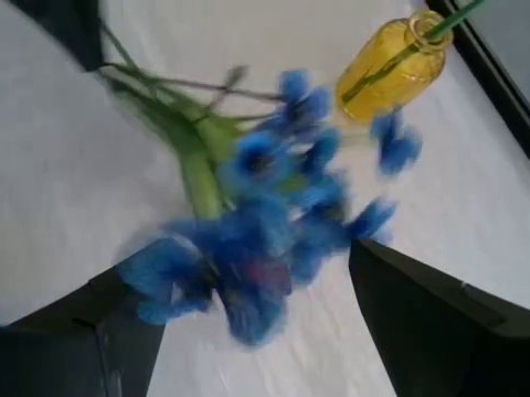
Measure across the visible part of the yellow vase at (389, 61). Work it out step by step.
Physical size: about 6.0 cm
Opposite edges: (368, 42), (421, 91)
Size in the image = sqrt((421 - 368)^2 + (91 - 42)^2) = 72 px
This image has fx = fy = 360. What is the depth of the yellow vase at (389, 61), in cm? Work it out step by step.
Distance = focal length * physical size / size in the image = 360 * 6.0 / 72 = 30.0 cm
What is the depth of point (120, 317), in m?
0.07
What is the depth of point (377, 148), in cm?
35.3
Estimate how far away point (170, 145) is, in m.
0.32
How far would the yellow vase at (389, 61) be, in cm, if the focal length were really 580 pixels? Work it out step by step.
Distance = focal length * physical size / size in the image = 580 * 6.0 / 72 = 48.3 cm
